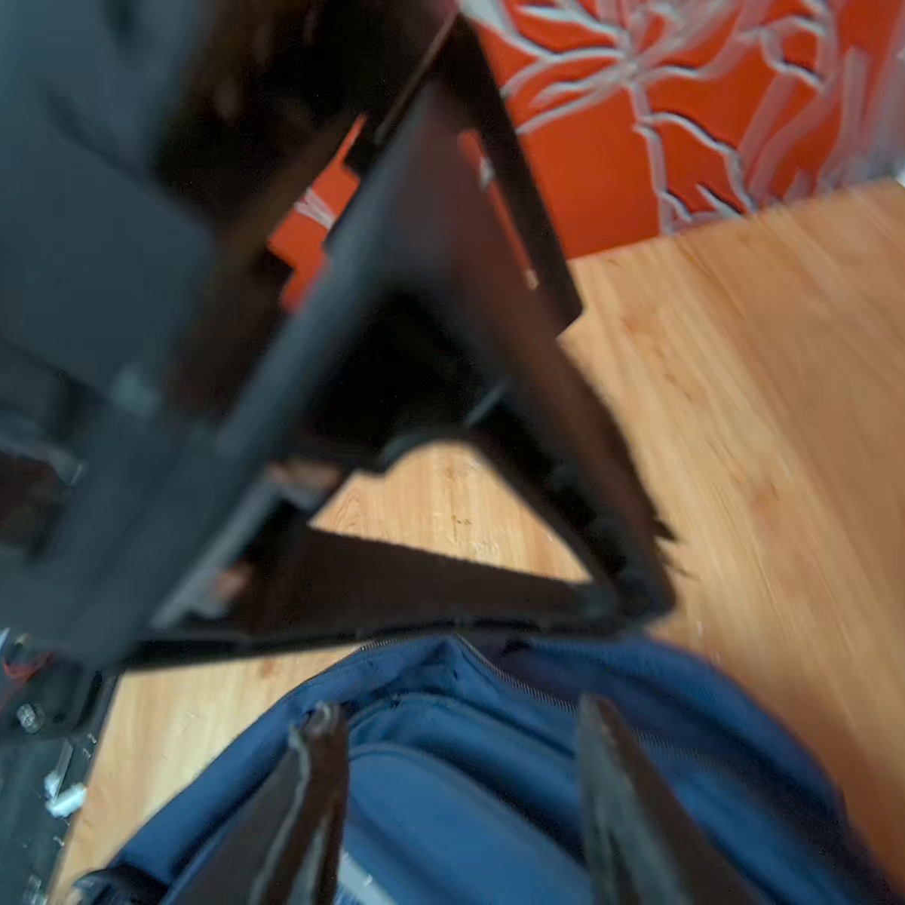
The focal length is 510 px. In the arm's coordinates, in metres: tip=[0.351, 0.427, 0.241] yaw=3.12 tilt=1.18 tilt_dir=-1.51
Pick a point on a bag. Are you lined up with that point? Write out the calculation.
Bag: at (463, 808)
Spot straight below the gripper: (540, 824)
Gap right in the image ≈ -0.032 m
Gap up in the image ≈ 0.005 m
Image right, in the arm's axes = (cos(yaw), sin(yaw)) = (cos(3.12), sin(3.12)) = (-1.000, 0.022)
Image up, in the arm's axes = (-sin(yaw), cos(yaw)) = (-0.022, -1.000)
Move = gap right · image right + gap up · image up = -0.032 · (-1.000, 0.022) + 0.005 · (-0.022, -1.000) = (0.032, -0.006) m
Goal = tip + move = (0.351, 0.427) + (0.032, -0.006) = (0.383, 0.421) m
Distance to move = √(0.032² + (-0.006)²) = 0.033 m
Lined up (within 0.02 m)? 0.033 ≥ 0.02, so no
